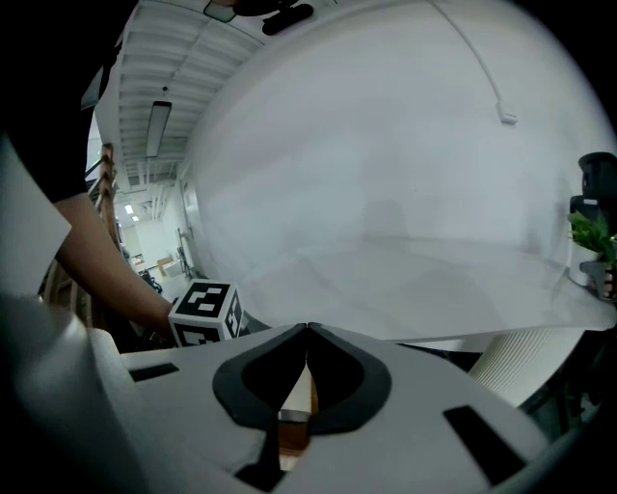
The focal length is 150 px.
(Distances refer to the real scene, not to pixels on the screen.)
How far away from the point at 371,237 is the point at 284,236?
55.8cm

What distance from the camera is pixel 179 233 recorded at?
8.218ft

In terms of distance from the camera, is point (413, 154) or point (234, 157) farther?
point (234, 157)

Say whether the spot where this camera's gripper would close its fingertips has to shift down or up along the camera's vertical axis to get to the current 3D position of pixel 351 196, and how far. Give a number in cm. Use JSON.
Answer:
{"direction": "up", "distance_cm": 29.7}

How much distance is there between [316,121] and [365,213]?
1.894ft

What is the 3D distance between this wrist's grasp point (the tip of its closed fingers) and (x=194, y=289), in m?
0.131

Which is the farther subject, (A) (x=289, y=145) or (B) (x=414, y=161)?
(A) (x=289, y=145)

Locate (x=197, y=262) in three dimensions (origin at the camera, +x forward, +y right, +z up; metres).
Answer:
(2.522, -2.220, -0.315)

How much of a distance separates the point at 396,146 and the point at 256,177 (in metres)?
0.921

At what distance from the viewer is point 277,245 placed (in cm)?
103.8

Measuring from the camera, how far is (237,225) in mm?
1291

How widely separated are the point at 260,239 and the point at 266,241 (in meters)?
0.072

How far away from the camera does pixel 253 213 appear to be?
44.09 inches

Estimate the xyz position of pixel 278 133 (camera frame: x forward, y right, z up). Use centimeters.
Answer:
(80.9, -19.4, 74.6)

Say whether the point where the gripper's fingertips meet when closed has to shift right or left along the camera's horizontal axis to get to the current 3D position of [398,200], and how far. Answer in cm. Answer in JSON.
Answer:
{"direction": "right", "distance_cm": 39.6}

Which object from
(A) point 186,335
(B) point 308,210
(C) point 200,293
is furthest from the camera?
(B) point 308,210

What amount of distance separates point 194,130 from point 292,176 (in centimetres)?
245.1

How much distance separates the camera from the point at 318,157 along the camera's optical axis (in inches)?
27.77

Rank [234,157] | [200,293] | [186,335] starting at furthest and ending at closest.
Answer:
[234,157], [200,293], [186,335]

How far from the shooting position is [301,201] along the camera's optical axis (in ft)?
2.731

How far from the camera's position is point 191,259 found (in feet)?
8.864

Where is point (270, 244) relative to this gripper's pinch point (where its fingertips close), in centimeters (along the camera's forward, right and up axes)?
(97.5, -27.4, 7.3)

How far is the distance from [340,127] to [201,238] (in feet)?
7.965

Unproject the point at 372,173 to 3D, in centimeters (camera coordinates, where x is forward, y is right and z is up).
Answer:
(58.2, 29.1, 33.2)

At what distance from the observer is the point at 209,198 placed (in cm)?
157.0

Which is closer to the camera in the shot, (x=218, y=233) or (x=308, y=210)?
(x=308, y=210)

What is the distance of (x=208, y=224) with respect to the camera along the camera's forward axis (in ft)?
5.707
